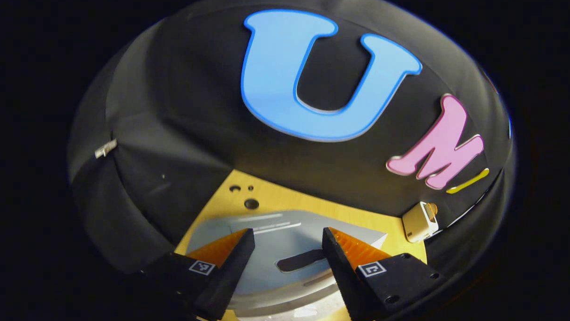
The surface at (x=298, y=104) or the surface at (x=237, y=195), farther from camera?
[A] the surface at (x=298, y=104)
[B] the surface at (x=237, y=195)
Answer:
B
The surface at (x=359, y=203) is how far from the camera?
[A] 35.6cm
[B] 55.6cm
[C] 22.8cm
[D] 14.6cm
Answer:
B
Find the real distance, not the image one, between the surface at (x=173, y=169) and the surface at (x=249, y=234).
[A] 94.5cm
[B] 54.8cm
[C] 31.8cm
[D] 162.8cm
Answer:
B
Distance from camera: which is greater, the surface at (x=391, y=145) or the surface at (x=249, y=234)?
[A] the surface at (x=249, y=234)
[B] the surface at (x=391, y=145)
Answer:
B
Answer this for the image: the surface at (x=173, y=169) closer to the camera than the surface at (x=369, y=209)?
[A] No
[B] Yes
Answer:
B
